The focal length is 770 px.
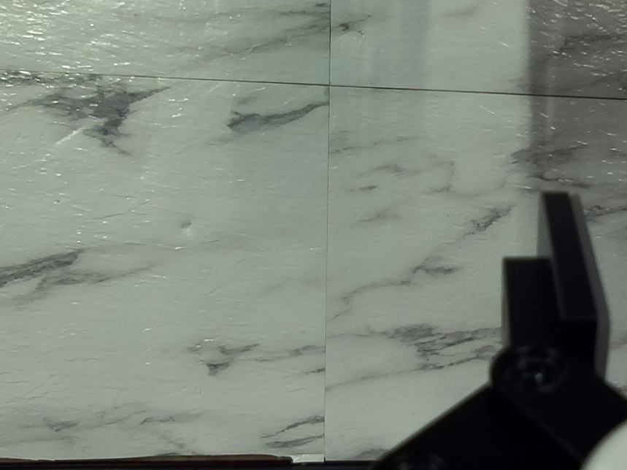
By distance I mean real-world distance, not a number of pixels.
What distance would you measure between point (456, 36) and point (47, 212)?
312 mm

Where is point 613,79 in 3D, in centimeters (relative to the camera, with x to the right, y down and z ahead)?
(22.0, -11.5, 54.0)

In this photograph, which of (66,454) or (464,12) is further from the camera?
(66,454)

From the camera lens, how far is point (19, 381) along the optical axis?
0.60 m

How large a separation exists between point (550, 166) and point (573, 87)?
6.0cm

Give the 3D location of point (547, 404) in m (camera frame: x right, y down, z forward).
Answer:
(0.029, 0.021, 0.093)

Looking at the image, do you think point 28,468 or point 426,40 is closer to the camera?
point 426,40

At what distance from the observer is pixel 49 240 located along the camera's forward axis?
588 mm

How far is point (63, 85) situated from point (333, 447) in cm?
32.1

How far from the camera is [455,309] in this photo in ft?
1.87

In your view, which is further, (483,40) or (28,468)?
(28,468)

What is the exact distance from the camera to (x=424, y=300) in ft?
1.88

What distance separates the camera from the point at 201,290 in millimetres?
585

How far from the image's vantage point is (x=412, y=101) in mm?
555

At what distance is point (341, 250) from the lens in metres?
0.57

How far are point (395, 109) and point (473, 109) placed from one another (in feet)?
0.19

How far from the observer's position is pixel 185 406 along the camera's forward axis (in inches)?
23.50

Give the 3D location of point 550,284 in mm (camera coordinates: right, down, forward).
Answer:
(37, 8, 116)

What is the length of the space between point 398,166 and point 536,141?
0.339 ft

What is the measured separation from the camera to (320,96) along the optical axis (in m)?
0.56

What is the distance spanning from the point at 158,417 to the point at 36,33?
28.0 cm
